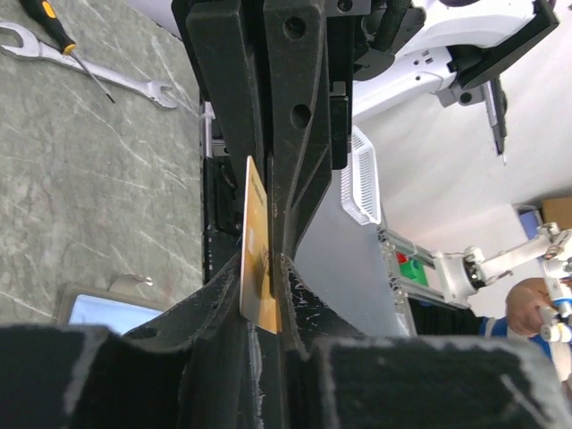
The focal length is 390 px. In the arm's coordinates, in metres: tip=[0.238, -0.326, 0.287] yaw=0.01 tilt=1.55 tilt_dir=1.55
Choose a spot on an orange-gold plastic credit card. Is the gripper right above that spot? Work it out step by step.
Orange-gold plastic credit card: at (256, 299)
Going straight down, the gripper lands at: (33, 384)
Offset right in the image ≈ -0.002 m
Offset up in the image ≈ -0.017 m, after correcting for the viewing angle (in raw pixels, the point is above the landing spot)
Image right, in the arm's axes = (cos(yaw), sin(yaw)) = (cos(0.01), sin(0.01)) = (1.000, 0.010)
Image up, in the arm's axes = (-sin(yaw), cos(yaw)) = (-0.010, 1.000)
Move = offset right × image right + offset up × image up = -0.002 × (1.000, 0.010) + (-0.017) × (-0.010, 1.000) = (-0.002, -0.017) m
Goal = tip + move = (0.238, -0.326) + (-0.002, -0.017) = (0.236, -0.343) m
Distance to move = √((-0.002)² + (-0.017)²) = 0.017 m
Lined up (within 0.02 m)? 0.017 < 0.02, so yes
